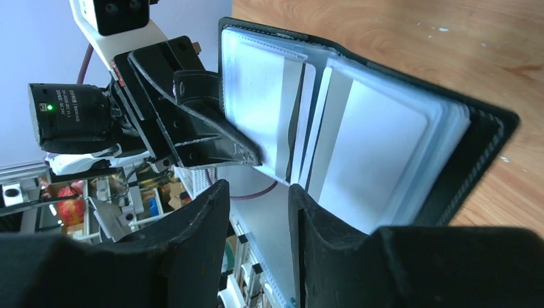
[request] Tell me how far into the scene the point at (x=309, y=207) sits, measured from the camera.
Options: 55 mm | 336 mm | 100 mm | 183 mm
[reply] 100 mm
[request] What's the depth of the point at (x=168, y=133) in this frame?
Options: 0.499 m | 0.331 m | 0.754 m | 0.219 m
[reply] 0.219 m
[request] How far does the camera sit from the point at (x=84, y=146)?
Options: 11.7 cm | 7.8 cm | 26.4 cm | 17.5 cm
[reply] 26.4 cm
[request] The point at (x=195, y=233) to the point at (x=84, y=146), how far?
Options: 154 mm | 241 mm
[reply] 241 mm
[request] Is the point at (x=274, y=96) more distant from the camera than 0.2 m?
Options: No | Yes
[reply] No
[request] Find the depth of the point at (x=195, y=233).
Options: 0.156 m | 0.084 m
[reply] 0.084 m
